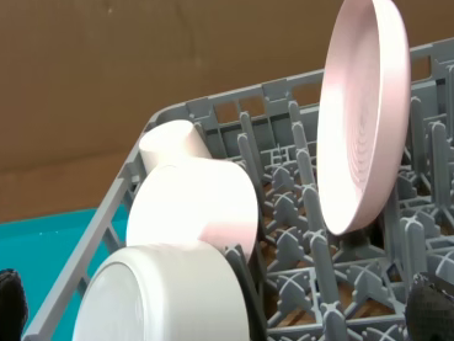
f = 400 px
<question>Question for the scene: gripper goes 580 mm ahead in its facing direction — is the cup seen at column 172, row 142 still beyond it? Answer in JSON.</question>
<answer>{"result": false}</answer>
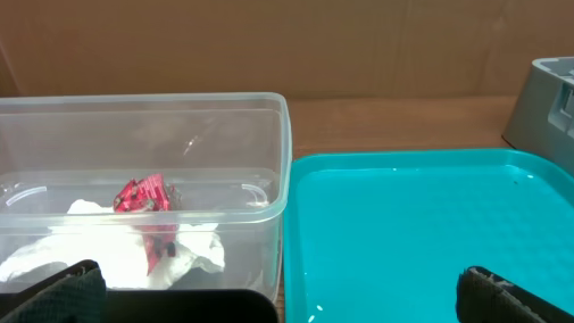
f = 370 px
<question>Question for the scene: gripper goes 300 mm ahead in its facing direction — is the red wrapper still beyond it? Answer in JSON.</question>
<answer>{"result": false}</answer>
